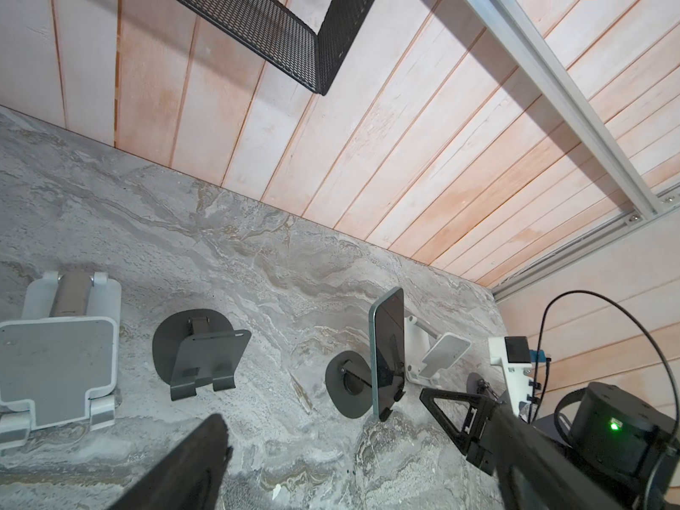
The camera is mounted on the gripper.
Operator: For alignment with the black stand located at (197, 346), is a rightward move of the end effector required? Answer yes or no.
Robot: No
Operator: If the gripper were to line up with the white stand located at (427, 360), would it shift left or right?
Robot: Right
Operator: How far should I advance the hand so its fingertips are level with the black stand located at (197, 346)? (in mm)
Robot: 133 mm
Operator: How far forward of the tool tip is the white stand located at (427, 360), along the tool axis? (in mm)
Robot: 283 mm
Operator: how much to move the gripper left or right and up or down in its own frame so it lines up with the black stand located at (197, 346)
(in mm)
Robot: 136 mm to the left, 84 mm down
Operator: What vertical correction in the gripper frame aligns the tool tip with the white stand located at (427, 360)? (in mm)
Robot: 248 mm down
